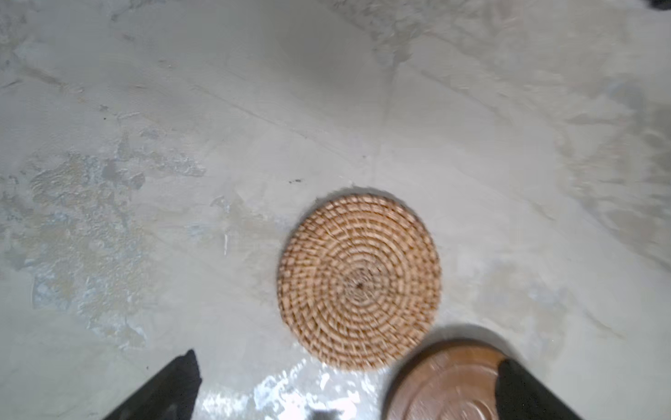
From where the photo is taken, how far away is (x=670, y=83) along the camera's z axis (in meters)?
0.21

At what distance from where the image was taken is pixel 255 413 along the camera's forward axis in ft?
0.67

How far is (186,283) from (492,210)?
0.21m

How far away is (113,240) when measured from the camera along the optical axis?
19.5 cm

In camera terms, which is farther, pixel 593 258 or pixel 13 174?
pixel 593 258

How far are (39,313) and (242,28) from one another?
0.21m

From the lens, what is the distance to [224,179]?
0.20 m

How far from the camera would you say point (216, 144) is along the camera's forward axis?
0.644ft

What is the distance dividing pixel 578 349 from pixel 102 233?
12.87 inches

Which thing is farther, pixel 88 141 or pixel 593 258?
pixel 593 258

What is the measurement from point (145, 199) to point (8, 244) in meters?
0.08

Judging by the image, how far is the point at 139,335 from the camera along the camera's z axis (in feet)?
0.65

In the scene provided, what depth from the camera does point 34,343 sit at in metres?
0.20

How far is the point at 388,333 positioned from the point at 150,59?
0.724 feet

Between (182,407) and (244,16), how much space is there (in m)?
0.20

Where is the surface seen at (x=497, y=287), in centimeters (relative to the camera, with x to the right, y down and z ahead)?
(11.3, 5.0, 21.0)

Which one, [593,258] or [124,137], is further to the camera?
[593,258]

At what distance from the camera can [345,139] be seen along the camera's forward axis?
200 millimetres

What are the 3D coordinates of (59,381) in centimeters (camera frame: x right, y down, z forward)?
(-16.9, 9.8, 19.7)

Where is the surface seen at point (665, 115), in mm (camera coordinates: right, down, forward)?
(240, -64, 213)

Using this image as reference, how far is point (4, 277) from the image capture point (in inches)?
7.58
